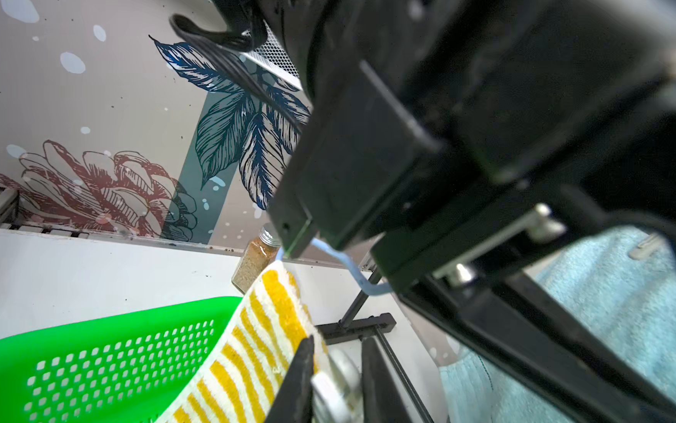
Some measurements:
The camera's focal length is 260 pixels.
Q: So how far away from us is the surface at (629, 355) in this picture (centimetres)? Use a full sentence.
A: The range from the camera to the surface at (629, 355) is 21.1 cm.
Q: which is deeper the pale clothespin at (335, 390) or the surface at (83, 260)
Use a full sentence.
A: Checking the pale clothespin at (335, 390) against the surface at (83, 260), the farther from the camera turns out to be the surface at (83, 260).
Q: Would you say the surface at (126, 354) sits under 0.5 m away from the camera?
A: Yes.
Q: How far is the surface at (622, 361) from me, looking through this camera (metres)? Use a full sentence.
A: The camera sees the surface at (622, 361) at a depth of 0.067 m.
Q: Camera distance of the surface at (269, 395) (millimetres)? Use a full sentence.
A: The z-distance from the camera to the surface at (269, 395) is 155 mm.
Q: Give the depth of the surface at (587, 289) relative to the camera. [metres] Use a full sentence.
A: The estimated depth of the surface at (587, 289) from the camera is 0.273 m.
